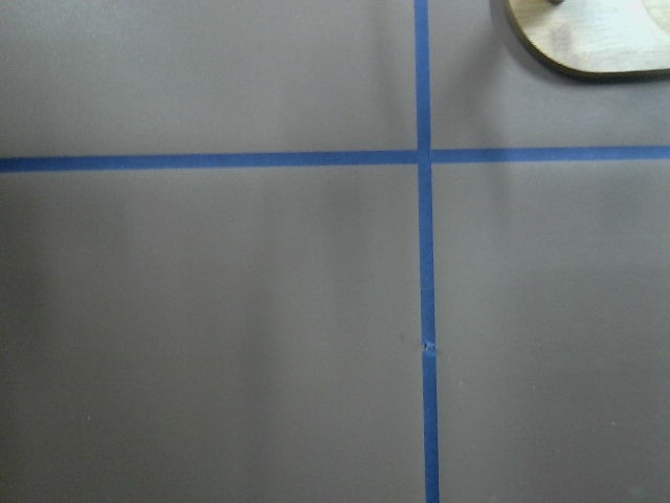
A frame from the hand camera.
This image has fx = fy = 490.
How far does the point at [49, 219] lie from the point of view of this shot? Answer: 33.6 cm
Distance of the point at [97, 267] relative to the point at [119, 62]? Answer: 14.4 cm
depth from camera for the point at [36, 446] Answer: 33.5 cm
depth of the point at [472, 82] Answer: 34.8 cm
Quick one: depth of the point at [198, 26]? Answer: 34.0 cm
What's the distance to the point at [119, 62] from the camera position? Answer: 33.8 cm
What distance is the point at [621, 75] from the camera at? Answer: 35.2 cm
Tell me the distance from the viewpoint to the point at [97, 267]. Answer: 33.7 cm
